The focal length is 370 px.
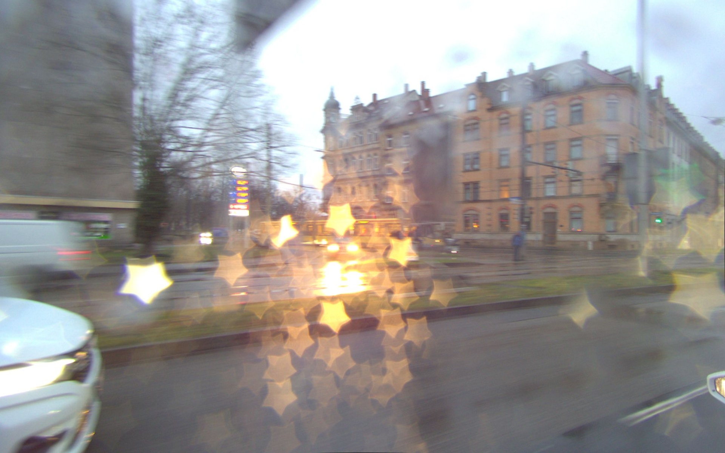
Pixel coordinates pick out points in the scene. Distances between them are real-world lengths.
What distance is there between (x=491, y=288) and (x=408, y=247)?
11.4m

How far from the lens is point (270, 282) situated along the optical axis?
10.8 m

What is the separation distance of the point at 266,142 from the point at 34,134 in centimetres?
2467

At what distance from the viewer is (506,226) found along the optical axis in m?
41.0

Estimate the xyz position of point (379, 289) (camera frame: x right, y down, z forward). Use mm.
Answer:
(285, 1170, 7549)

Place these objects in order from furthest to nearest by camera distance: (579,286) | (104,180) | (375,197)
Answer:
(375,197), (104,180), (579,286)

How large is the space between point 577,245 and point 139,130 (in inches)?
1476

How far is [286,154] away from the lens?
23.0m

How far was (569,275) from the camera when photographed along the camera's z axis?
399 inches

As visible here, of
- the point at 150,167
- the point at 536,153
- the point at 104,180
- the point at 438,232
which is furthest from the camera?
the point at 536,153

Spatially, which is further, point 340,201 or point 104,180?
point 340,201

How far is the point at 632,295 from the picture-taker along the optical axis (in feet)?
27.4

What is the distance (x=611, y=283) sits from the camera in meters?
9.05

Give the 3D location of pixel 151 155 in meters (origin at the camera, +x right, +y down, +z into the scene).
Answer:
(-11.64, -3.87, 20.21)

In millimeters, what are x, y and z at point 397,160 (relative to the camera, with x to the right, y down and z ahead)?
(4344, -8994, 50309)

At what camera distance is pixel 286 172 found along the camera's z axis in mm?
24691

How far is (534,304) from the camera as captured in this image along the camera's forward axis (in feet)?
24.6

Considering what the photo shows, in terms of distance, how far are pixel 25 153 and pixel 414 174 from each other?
37.4 metres

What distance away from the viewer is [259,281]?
36.0 ft

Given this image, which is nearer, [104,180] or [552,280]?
[552,280]

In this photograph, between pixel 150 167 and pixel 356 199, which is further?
pixel 356 199

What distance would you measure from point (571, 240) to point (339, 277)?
2540cm

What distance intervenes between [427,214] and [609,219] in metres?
36.1
